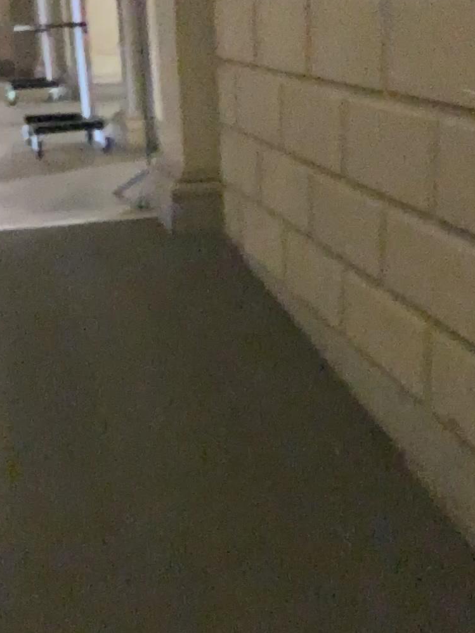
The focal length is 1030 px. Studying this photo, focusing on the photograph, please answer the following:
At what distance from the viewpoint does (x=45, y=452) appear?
9.92 ft

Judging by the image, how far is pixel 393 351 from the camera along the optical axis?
2997 millimetres

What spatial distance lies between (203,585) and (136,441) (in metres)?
0.73

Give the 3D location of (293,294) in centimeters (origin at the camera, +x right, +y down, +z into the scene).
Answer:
(21, -8, 392)

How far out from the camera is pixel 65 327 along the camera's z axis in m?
3.89

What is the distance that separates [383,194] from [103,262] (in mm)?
1945

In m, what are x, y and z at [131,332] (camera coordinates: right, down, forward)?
(-0.40, 0.06, 3.84)

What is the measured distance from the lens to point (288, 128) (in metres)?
3.77

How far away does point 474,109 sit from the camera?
93.1 inches

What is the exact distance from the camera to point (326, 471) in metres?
2.91

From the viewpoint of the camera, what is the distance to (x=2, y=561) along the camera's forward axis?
8.29 ft

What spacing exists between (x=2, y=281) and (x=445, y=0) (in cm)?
253

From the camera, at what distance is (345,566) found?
248 cm

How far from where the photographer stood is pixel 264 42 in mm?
3950

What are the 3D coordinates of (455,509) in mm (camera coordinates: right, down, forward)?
(567, 502, 2671)
